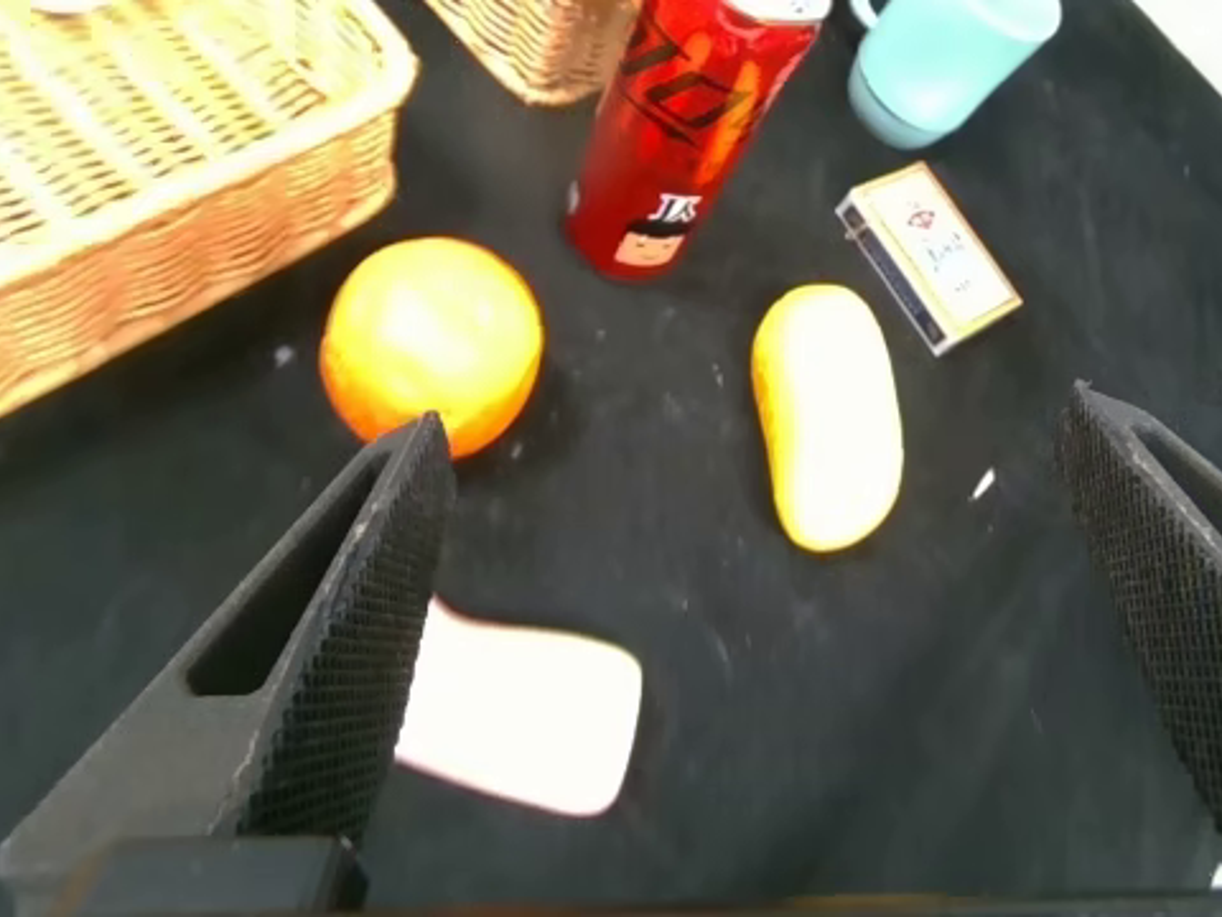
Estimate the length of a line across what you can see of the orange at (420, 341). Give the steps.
Physical size: about 6.7 cm
Edge pixels: (328, 323), (538, 365)
Apparent size = sqrt((538 - 328)^2 + (365 - 323)^2) = 214 px
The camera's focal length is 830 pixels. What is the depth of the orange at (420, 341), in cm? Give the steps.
Distance from the camera = focal length * physical size / apparent size = 830 * 6.7 / 214 = 26.0 cm
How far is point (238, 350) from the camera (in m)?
0.30
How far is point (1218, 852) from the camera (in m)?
0.39
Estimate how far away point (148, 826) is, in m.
0.06
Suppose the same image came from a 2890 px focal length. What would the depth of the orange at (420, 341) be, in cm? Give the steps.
Distance from the camera = focal length * physical size / apparent size = 2890 * 6.7 / 214 = 90.5 cm
